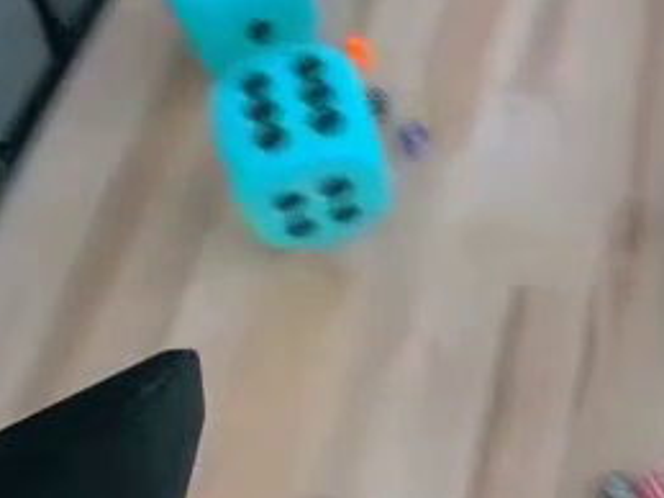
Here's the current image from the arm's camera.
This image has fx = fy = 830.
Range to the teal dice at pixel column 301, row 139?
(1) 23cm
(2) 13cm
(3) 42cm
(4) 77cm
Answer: 3
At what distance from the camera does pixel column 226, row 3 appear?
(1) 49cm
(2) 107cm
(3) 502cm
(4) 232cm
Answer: 1
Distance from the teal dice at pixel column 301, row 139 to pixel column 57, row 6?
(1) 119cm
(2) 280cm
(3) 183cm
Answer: 1
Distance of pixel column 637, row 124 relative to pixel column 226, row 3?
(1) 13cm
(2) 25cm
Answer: 2
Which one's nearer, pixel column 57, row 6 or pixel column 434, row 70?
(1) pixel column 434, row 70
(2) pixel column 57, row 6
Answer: 1
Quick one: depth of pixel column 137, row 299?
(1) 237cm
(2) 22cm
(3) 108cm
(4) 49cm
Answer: 4
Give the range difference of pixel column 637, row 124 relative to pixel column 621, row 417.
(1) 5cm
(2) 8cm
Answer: 2
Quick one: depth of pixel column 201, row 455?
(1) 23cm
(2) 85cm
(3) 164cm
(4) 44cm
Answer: 4
